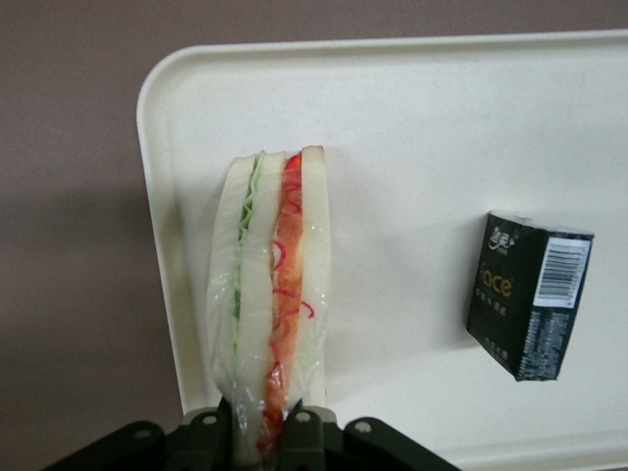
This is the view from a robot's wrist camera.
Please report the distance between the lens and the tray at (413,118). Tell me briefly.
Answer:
It's about 208 mm away.
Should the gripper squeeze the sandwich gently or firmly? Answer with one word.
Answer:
Gently
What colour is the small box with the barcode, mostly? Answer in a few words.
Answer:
Mostly black
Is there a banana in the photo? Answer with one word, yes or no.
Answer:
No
